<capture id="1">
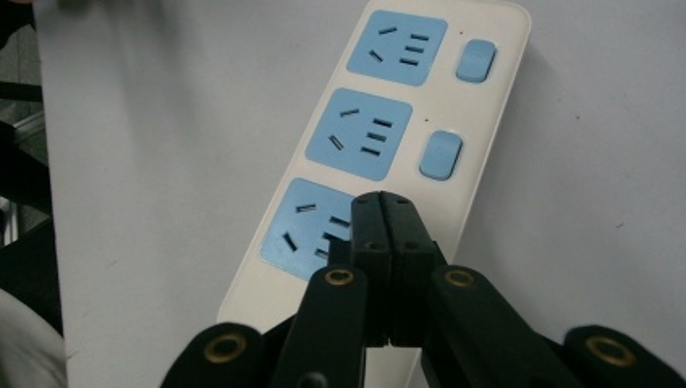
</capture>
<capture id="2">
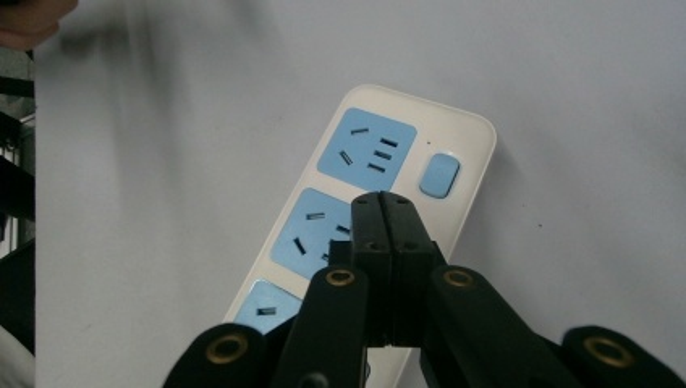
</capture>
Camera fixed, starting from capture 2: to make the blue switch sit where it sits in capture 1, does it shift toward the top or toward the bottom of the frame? toward the top
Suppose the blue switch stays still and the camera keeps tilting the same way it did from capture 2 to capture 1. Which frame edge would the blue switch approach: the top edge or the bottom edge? the top edge
